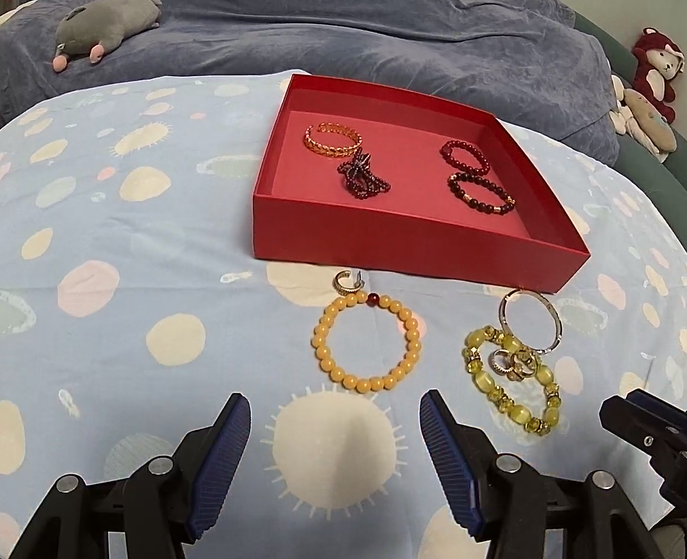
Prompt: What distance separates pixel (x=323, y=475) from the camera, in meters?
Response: 0.143 m

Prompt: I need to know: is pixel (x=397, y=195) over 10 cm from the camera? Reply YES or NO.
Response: YES

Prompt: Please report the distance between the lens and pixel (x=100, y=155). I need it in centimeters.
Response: 27.0 cm

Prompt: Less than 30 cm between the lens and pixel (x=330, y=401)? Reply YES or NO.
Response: YES

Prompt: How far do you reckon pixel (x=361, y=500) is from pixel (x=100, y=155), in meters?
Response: 0.369 m

